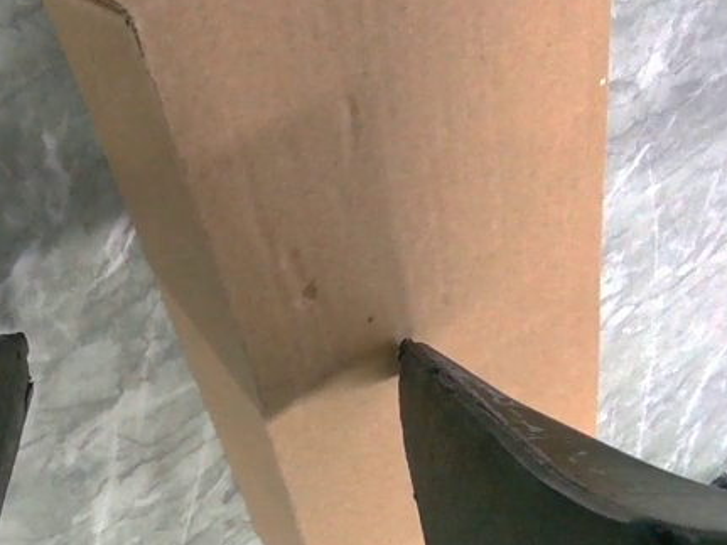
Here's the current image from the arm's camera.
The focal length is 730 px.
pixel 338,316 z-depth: 138 millimeters
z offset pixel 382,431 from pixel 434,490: 36 millimeters
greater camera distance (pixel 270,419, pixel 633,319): Pixel 633,319
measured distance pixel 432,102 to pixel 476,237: 34 millimeters
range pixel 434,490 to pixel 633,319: 226 millimeters
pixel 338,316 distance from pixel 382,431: 37 millimeters
